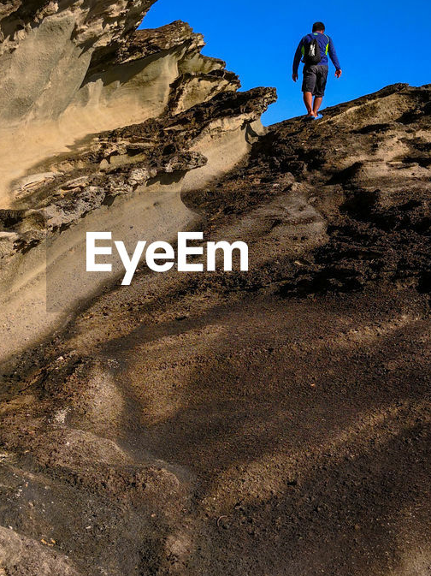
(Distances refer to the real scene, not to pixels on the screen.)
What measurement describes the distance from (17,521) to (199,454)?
1595 millimetres

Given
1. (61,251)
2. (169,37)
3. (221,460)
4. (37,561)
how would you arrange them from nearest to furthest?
(37,561)
(221,460)
(61,251)
(169,37)

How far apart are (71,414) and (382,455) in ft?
8.12

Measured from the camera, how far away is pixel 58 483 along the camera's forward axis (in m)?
5.39

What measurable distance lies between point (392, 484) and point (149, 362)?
2520 millimetres

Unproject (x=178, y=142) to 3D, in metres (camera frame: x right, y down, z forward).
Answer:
(-0.48, -1.88, 10.00)

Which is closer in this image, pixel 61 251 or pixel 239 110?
pixel 61 251

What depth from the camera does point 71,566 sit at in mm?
4771

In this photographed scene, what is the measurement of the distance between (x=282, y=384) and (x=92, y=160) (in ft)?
12.1

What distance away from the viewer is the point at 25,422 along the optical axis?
622 cm

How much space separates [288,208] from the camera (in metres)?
9.78

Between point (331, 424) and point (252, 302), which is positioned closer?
point (331, 424)

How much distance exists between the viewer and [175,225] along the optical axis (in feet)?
31.7

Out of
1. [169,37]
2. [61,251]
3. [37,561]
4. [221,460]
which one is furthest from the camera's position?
[169,37]

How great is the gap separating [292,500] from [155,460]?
108 centimetres

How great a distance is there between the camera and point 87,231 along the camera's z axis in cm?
850

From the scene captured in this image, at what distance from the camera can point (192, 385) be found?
273 inches

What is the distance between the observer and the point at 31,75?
8.01 m

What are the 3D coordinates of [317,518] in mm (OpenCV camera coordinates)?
(688, 1560, 5442)

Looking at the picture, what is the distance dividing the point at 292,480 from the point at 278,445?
14.3 inches

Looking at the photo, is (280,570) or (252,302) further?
(252,302)

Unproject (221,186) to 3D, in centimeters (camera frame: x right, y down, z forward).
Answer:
(8, -140, 1067)

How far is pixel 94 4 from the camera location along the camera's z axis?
843 centimetres
